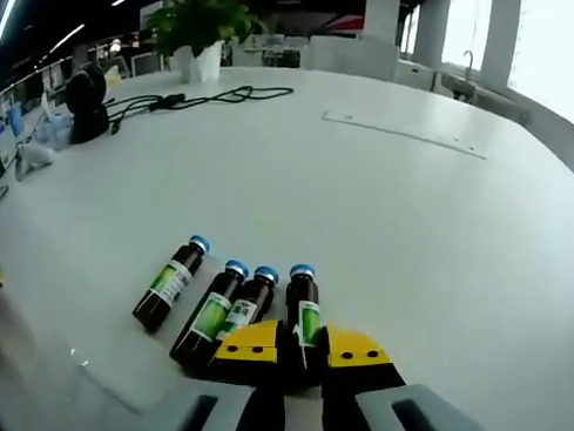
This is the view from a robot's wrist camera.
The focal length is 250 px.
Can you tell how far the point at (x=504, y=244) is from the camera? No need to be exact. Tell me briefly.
About 0.17 meters from the camera.
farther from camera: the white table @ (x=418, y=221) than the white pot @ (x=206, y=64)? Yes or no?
no
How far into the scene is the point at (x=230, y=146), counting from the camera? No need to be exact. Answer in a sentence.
Its depth is about 0.30 meters.
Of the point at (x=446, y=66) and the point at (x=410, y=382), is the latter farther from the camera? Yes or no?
no
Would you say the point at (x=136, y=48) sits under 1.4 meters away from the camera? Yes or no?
no
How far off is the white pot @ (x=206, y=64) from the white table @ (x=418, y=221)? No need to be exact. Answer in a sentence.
I get 0.78 meters.
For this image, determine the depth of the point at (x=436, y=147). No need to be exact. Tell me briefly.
Depth: 0.32 meters.
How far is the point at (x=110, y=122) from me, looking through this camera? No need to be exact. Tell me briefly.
Close to 0.42 meters.
